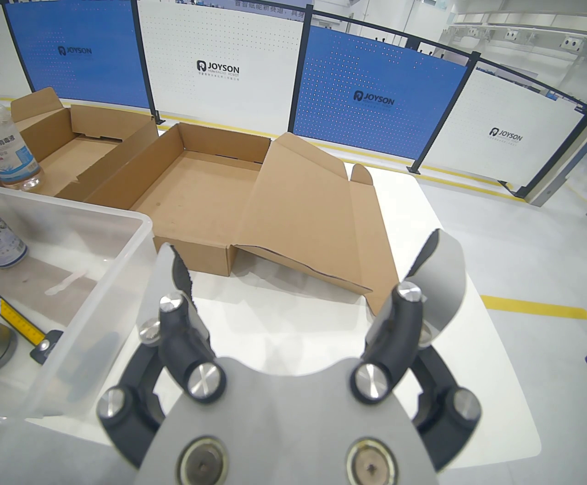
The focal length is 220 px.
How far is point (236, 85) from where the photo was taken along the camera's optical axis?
81.28 inches

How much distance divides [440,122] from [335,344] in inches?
103.42

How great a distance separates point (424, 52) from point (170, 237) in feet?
8.350

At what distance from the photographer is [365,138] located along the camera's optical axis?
2.314m

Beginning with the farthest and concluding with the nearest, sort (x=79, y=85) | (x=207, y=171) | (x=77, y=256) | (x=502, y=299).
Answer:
(x=79, y=85)
(x=502, y=299)
(x=207, y=171)
(x=77, y=256)

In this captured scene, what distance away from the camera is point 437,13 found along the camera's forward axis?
2239 mm

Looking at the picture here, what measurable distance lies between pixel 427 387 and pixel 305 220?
11.40 inches

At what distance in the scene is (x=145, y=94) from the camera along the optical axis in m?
2.147

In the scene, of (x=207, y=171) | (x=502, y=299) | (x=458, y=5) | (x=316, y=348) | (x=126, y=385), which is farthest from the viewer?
(x=458, y=5)

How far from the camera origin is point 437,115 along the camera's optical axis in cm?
207.0

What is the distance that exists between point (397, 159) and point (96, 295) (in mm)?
2832

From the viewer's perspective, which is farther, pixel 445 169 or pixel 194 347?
pixel 445 169

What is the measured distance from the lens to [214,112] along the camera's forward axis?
2256 mm

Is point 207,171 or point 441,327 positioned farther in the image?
point 207,171

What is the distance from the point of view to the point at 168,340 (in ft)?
0.232

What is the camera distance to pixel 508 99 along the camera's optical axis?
6.131 feet

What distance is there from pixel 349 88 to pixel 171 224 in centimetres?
223.4

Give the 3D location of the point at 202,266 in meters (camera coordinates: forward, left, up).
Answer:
(0.307, 0.127, -0.047)

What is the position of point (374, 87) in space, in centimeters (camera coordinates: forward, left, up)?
(197.0, -74.9, 133.7)

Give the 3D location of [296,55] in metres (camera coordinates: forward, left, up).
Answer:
(1.862, -0.029, 1.550)

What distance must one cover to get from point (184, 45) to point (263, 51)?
0.717 metres

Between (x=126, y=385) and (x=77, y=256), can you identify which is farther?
(x=77, y=256)

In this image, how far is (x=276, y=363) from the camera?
24.9 cm
